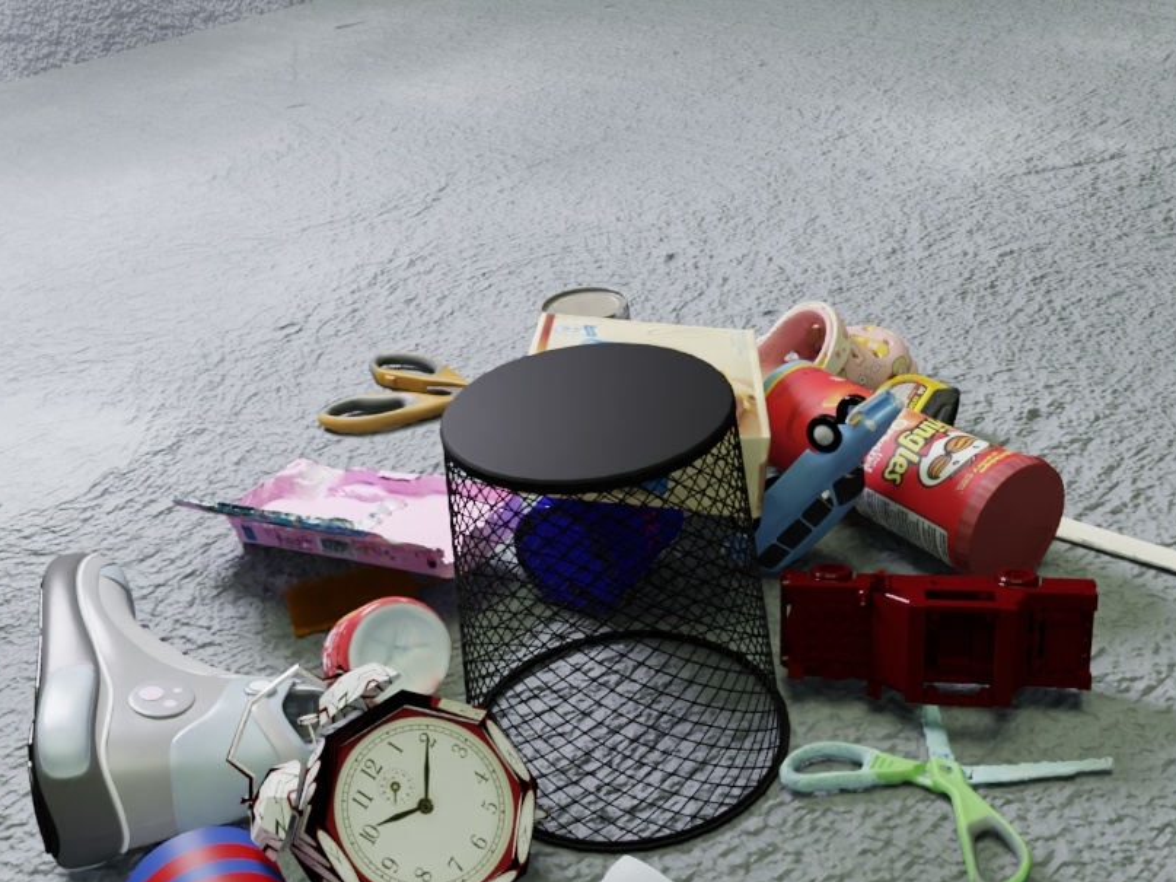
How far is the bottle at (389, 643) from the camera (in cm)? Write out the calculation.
Edge pixels: (321, 649), (451, 649)
Physical size across the line of sight ≈ 7.4 cm
Apparent size = 451 - 321 = 130 px
Focal length ≈ 1340 px
Distance = focal length · physical size / apparent size = 1340 · 7.4 / 130 = 76.3 cm
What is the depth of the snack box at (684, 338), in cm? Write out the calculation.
Edge pixels: (541, 313), (765, 476)
Physical size across the line of sight ≈ 17.8 cm
Apparent size = √((765 - 541)² + (476 - 313)²) = 277 px
Distance = focal length · physical size / apparent size = 1340 · 17.8 / 277 = 86.1 cm
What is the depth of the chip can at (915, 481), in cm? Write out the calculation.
Edge pixels: (767, 415), (1055, 534)
Physical size across the line of sight ≈ 20.8 cm
Apparent size = √((1055 - 767)² + (534 - 415)²) = 312 px
Distance = focal length · physical size / apparent size = 1340 · 20.8 / 312 = 89.3 cm
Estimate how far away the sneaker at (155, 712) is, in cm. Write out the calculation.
Edge pixels: (92, 554), (92, 868)
Physical size across the line of sight ≈ 18.5 cm
Apparent size = 868 - 554 = 314 px
Distance = focal length · physical size / apparent size = 1340 · 18.5 / 314 = 78.9 cm
